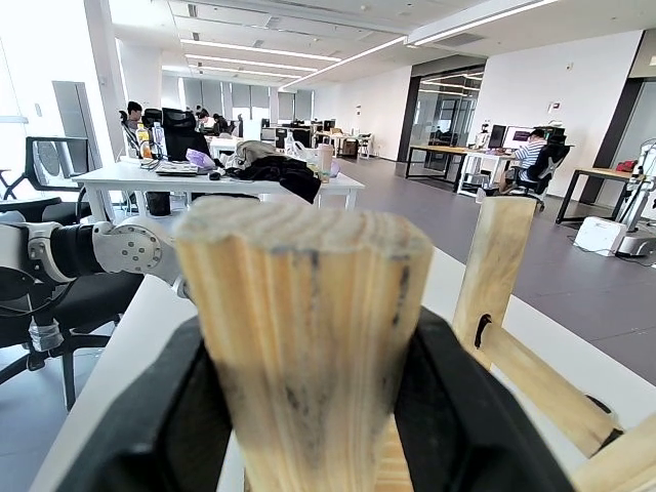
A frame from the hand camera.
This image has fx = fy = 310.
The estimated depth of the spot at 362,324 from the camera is 6.3 cm.
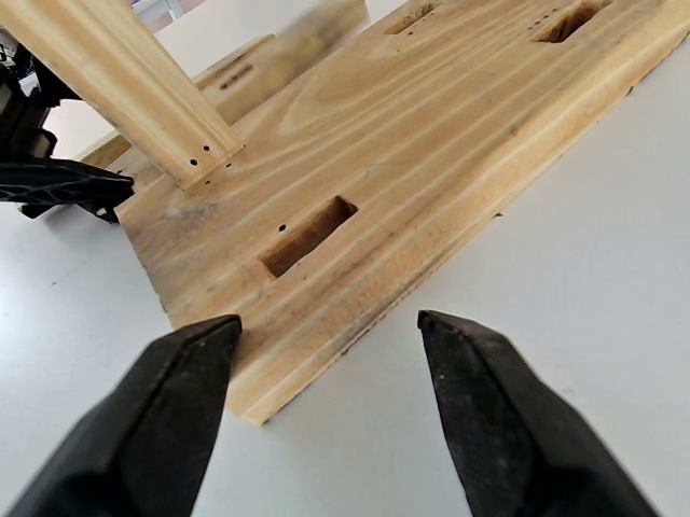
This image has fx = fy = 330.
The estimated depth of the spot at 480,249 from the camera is 13.1 cm.
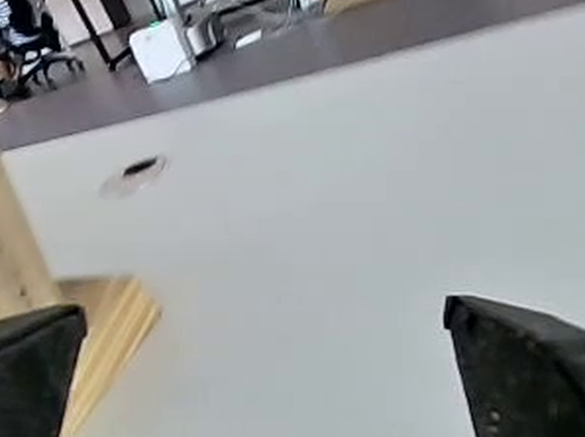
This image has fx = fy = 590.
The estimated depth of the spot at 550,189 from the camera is 26.7 cm.
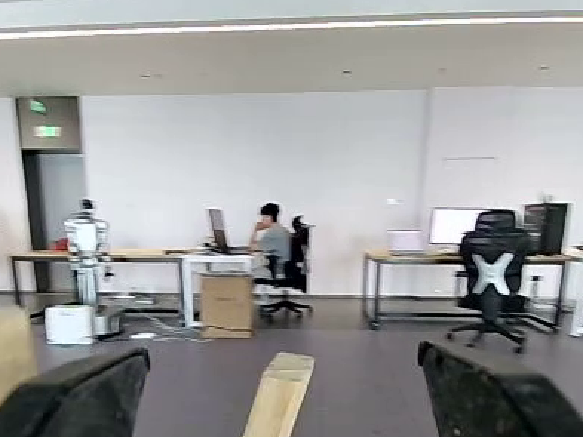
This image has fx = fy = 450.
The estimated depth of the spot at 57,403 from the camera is 6.4 cm.
